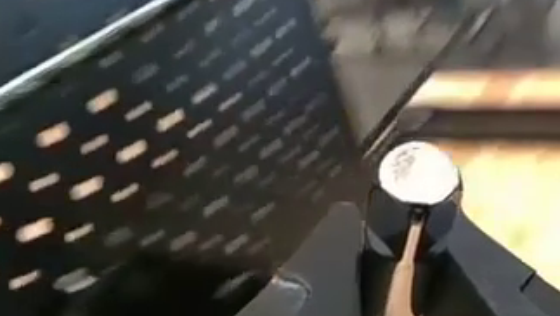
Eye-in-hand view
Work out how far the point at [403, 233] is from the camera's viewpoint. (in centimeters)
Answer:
8.8 cm
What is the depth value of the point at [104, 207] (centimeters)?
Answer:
24.0 cm
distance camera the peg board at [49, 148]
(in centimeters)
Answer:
22.2 cm
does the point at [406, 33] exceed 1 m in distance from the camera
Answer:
Yes
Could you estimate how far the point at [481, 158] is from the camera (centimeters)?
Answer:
68.6 cm
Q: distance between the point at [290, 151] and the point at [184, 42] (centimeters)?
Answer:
9.6 cm
